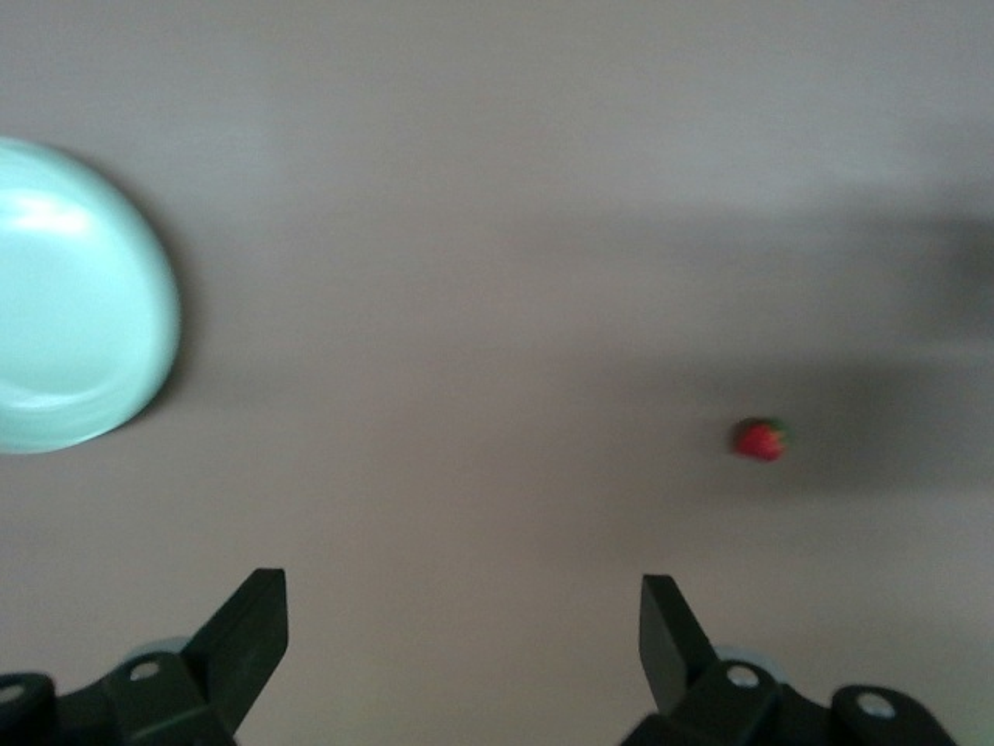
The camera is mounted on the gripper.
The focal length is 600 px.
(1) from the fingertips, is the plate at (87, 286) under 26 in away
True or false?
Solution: True.
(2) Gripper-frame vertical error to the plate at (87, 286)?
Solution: Up by 4.1 in.
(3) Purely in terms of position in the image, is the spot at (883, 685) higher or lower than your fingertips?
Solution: Lower.
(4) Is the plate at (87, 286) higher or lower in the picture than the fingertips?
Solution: Higher.
